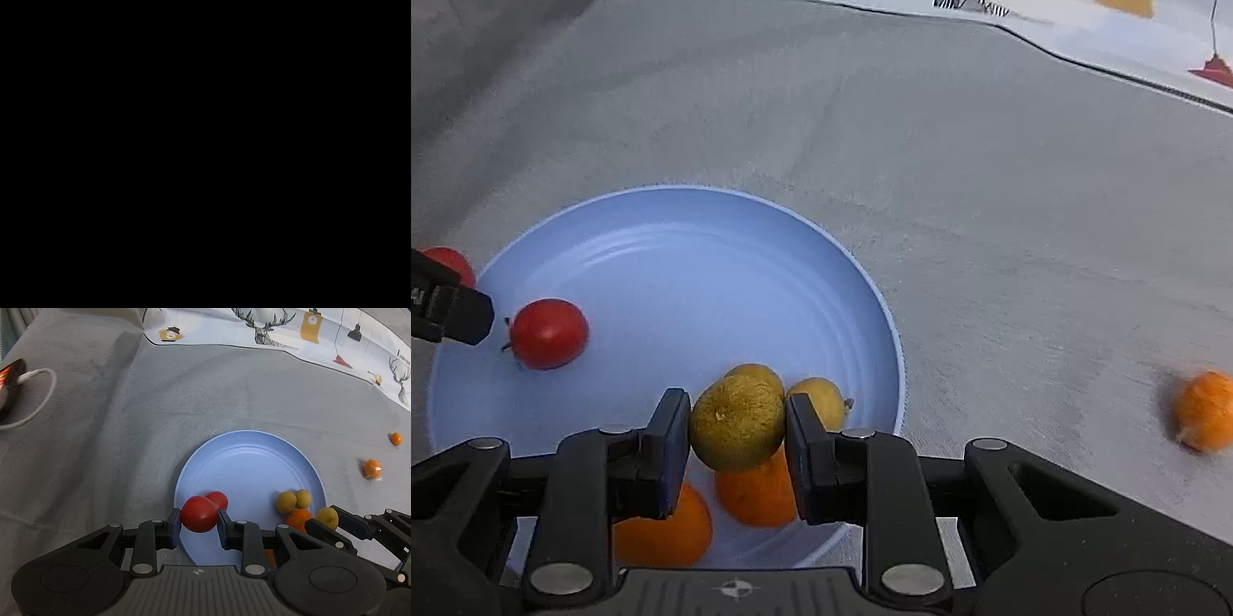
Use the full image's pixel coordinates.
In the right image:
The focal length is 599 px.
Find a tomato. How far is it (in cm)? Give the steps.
Pixel: (547, 331)
Endpoints: (549, 298), (549, 369)
Apparent size = 369 - 298 = 71 px
Actual size ≈ 3.1 cm
Distance from the camera = focal length · actual size / apparent size = 599 · 3.1 / 71 = 26.2 cm
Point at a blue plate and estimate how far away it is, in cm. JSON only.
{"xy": [870, 290], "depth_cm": 25.0}
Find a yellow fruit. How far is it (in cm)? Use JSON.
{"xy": [737, 423], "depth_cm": 12.7}
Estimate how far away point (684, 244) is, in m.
0.289
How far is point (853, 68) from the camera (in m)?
0.393
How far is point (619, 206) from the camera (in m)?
0.290
